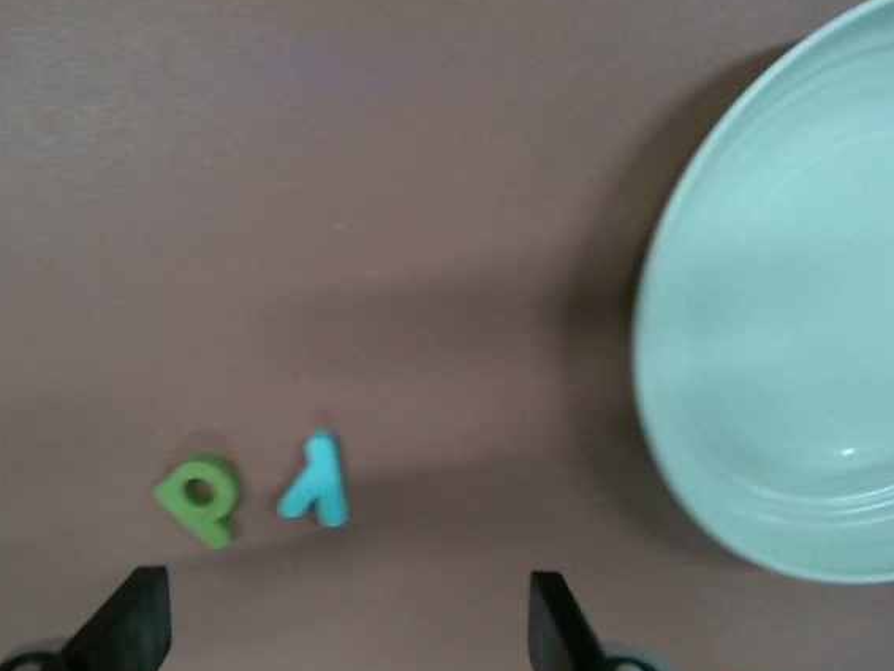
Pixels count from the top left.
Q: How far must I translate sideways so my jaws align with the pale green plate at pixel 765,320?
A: Should be 14.2 centimeters right.
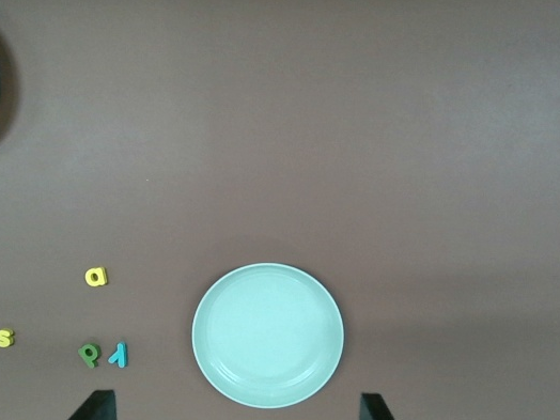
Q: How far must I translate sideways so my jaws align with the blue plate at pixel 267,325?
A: Should be 1.3 centimeters right.
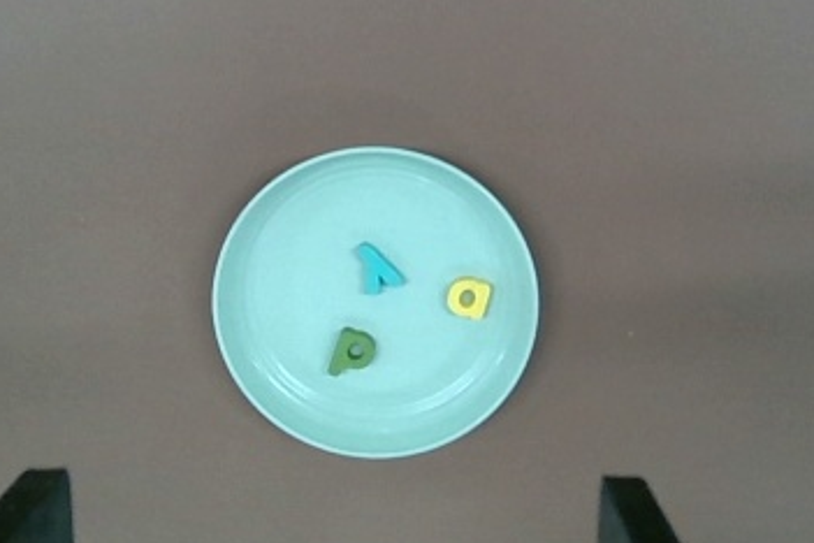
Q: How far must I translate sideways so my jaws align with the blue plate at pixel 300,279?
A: Should be 4.9 centimeters left.
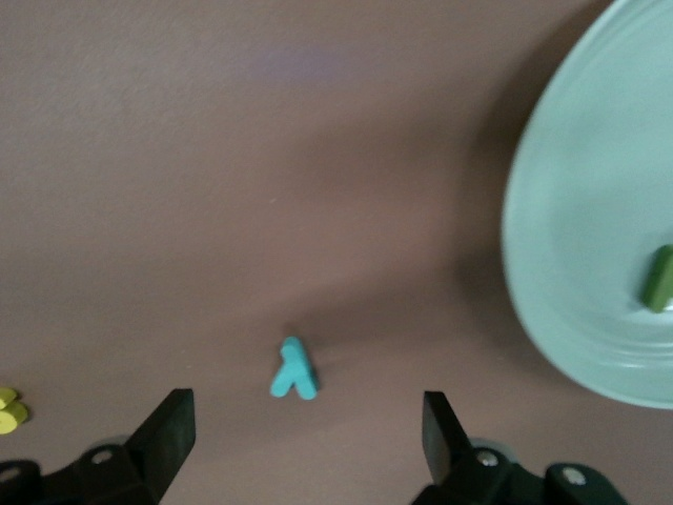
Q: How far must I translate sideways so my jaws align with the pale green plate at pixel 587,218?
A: Should be 12.1 centimeters right.
